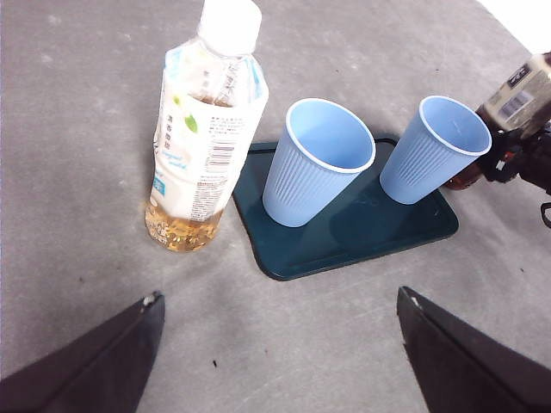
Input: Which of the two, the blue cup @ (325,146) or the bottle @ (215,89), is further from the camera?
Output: blue cup
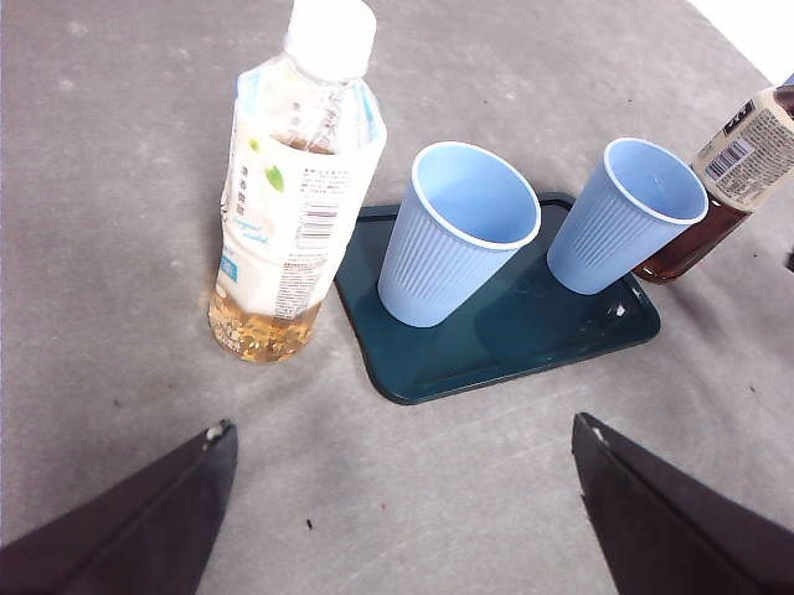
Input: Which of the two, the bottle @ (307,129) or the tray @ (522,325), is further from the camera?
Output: tray
